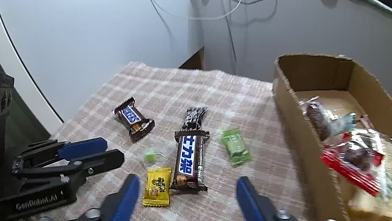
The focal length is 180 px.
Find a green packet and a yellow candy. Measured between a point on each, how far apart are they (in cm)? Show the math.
Green packet: pixel (235, 147), depth ≈ 19.6 cm
Yellow candy: pixel (158, 187), depth ≈ 17.8 cm
Gap across the image ≈ 9.3 cm
Depth gap = 19.6 − 17.8 = 1.8 cm
Straight-line distance = √(gap across the image² + depth gap²) = √(9.3² + 1.8²) = 9.5 cm
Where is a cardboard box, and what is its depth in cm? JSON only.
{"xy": [298, 110], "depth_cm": 14.4}
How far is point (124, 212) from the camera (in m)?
0.083
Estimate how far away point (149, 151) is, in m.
0.224
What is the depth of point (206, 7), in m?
0.570
